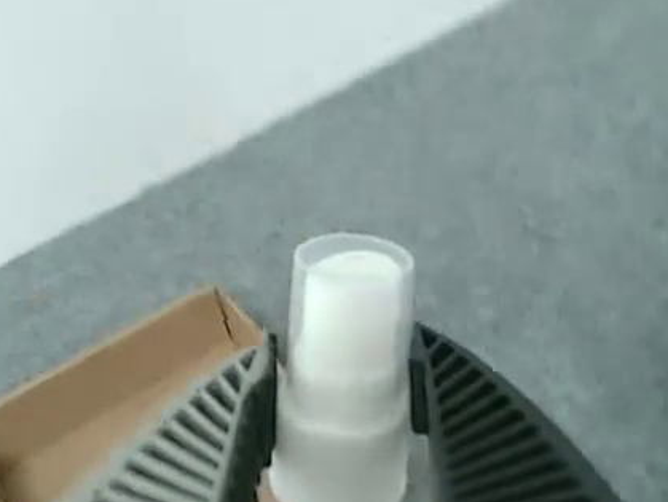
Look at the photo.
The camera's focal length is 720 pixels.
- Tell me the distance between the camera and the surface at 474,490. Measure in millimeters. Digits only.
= 89
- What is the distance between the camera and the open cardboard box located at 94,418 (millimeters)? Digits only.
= 420
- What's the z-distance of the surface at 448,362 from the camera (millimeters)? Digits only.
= 117
